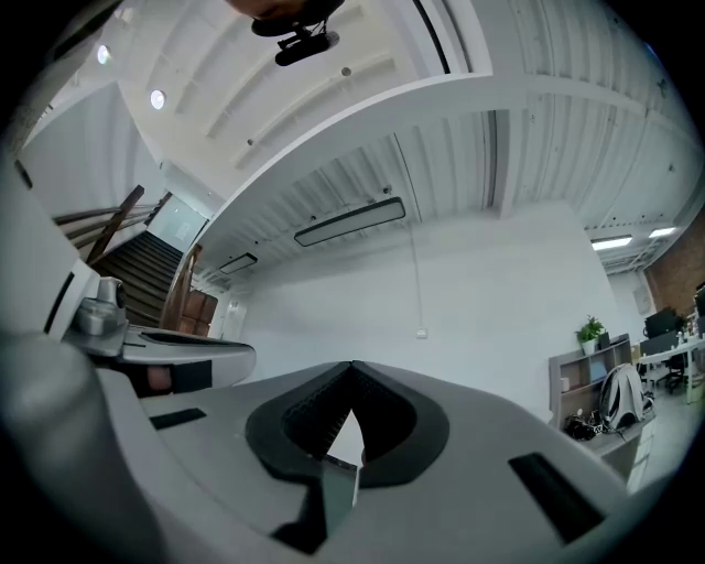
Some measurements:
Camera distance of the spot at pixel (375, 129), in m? 0.895m
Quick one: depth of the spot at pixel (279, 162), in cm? 113.1cm
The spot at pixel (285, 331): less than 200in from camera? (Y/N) Y
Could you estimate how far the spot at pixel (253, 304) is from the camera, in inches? 110.4in
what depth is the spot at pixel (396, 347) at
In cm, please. 140.6cm
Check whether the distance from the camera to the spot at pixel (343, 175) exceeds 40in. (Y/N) Y
